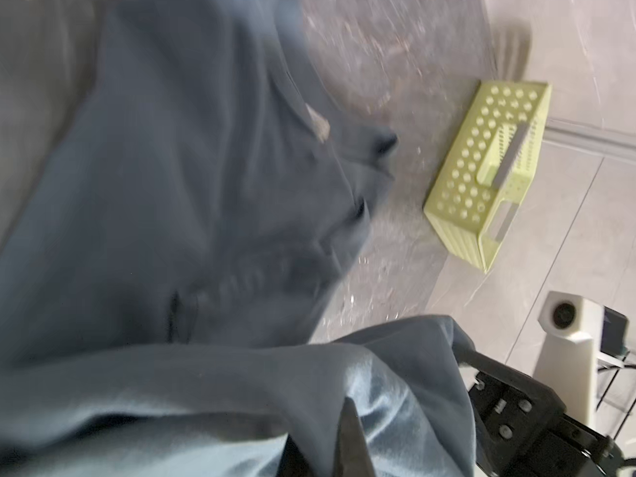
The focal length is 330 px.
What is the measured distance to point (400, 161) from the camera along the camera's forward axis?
343 millimetres

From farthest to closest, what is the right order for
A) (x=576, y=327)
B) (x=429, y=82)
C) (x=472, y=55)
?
(x=472, y=55)
(x=429, y=82)
(x=576, y=327)

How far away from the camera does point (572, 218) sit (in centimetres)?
62.6

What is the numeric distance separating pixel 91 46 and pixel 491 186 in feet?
1.339

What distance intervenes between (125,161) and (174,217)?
0.028 m

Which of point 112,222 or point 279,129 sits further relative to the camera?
point 279,129

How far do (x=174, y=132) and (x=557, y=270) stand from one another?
2.406 ft

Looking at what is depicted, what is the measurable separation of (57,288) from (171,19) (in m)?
0.104

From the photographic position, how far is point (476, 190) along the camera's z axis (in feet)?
1.344

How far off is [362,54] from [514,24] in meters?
0.321

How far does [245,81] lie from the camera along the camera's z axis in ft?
0.506

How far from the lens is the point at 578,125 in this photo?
60.5 centimetres

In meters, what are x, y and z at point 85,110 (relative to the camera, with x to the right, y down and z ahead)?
(-0.083, -0.043, 0.118)

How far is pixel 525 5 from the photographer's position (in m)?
0.378

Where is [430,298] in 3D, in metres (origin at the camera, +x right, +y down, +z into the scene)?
(0.245, 0.119, 0.708)

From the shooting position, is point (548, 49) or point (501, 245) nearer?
point (548, 49)

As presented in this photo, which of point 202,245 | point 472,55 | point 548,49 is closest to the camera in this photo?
point 202,245

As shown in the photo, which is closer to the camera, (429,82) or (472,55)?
(429,82)

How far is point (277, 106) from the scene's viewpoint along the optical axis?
7.08 inches

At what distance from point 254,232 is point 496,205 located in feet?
1.076

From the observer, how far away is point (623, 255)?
582mm

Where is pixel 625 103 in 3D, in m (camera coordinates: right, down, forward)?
(0.467, -0.191, 0.483)

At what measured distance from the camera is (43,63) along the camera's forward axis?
109 millimetres
